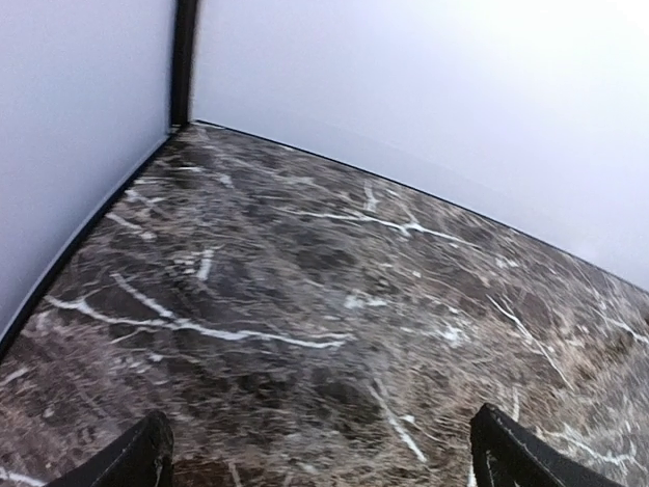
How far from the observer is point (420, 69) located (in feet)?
1.42

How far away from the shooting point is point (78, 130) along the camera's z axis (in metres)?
0.30

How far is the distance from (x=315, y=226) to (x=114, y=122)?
11.11 inches

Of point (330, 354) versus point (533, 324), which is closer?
point (330, 354)

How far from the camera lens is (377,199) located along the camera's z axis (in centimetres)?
48.3

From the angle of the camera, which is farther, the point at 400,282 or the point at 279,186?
the point at 279,186

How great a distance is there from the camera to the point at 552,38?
0.36 m

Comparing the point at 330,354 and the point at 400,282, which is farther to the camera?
the point at 400,282

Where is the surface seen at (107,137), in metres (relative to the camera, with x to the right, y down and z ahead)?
(-0.261, -0.128, 0.362)

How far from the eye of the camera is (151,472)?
76 mm

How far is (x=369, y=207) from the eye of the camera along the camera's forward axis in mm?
467

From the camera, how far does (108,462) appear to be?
59mm

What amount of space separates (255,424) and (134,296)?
0.16m

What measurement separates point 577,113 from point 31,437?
0.73 meters

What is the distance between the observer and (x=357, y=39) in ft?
1.38

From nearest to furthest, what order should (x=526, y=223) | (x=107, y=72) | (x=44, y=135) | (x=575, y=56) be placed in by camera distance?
(x=44, y=135), (x=107, y=72), (x=575, y=56), (x=526, y=223)

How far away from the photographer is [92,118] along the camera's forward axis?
0.32 m

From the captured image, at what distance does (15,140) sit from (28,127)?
0.02 m

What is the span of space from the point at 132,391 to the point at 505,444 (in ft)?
0.86

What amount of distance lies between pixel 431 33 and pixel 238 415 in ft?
1.57

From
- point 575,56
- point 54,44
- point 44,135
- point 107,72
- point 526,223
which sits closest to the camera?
point 54,44

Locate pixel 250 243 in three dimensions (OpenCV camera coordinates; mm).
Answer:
(-78, 0, 371)

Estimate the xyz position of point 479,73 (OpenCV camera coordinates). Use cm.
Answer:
(21.2, -23.1, 41.7)
